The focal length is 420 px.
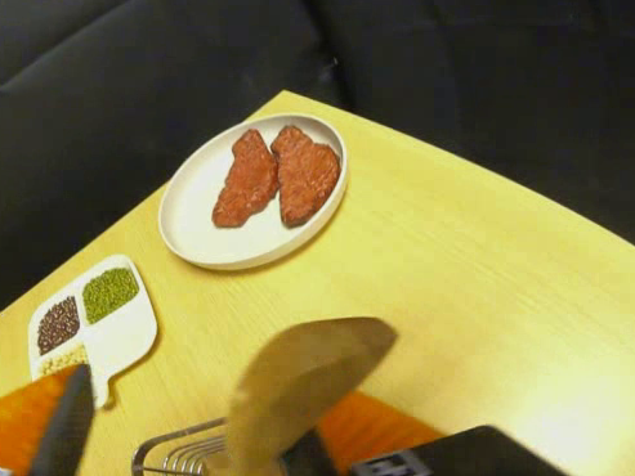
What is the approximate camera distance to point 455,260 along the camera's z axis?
0.999 ft

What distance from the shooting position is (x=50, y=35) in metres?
0.406

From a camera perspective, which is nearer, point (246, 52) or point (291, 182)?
point (291, 182)

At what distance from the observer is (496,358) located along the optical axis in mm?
247

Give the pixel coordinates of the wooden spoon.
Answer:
(302, 386)

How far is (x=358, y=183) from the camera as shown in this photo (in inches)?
15.21

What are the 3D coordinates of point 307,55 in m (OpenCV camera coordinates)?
(0.002, -0.400, 0.743)

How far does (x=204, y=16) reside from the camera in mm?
559

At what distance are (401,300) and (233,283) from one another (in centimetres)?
15.0

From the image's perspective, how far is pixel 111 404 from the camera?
0.997ft

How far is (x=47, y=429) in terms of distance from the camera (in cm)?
9.2

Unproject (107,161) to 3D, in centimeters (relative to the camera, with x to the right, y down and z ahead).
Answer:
(-31.4, -13.1, 55.2)

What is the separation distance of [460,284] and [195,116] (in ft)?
1.729

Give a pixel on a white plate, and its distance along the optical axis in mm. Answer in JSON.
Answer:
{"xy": [199, 232], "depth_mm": 406}

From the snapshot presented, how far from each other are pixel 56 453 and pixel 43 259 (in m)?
0.583

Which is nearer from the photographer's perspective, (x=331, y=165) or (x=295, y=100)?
(x=331, y=165)

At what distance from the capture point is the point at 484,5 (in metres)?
0.551

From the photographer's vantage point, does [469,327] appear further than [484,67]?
No

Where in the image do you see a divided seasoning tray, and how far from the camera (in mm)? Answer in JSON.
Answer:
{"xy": [95, 315], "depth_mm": 365}

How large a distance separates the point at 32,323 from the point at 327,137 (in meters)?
0.407
